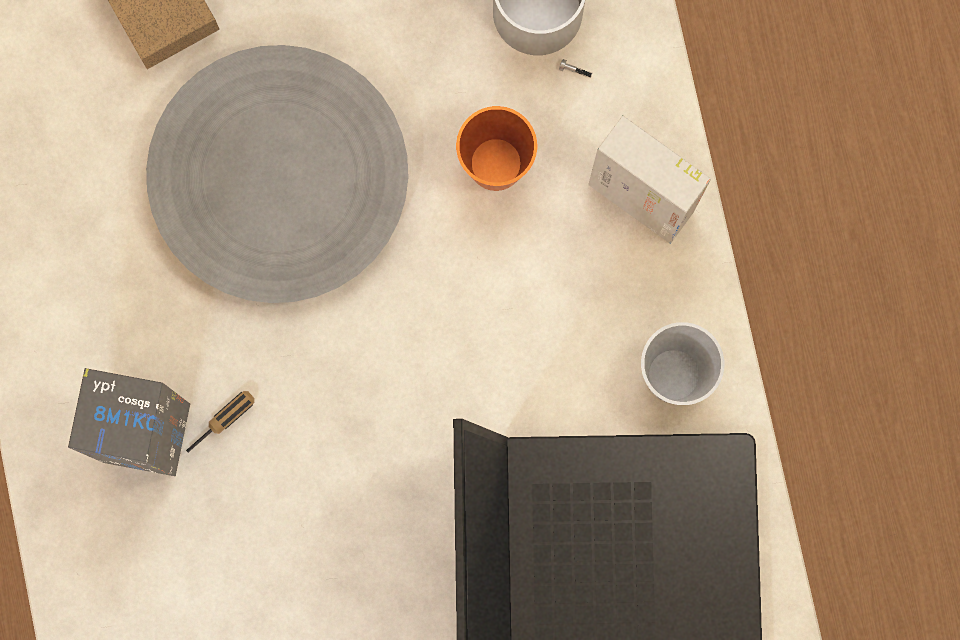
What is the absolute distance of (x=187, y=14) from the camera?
2246 mm

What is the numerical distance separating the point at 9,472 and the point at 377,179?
443 millimetres

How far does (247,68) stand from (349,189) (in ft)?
0.495

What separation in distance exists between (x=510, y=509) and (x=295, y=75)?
1.512 feet

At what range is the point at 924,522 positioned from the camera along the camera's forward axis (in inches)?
124.13

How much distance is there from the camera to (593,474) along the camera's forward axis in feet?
7.283

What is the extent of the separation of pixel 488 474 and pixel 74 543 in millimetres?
407

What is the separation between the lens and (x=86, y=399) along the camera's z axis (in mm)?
2040

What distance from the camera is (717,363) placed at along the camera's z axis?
2.158m

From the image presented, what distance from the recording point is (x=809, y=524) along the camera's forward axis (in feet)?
10.342

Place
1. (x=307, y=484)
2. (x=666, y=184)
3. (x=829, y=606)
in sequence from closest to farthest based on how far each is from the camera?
(x=666, y=184) → (x=307, y=484) → (x=829, y=606)

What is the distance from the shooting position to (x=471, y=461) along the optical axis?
204.5 centimetres

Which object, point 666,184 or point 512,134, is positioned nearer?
point 666,184

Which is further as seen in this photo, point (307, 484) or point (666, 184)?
point (307, 484)

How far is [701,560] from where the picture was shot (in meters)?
2.210

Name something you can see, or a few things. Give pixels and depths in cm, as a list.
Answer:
- box (647, 179): 209.0 cm
- plate (277, 174): 226.4 cm

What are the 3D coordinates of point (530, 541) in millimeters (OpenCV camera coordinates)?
(47, 206, 2212)

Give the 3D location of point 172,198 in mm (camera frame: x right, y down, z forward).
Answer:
(-291, -115, 2249)
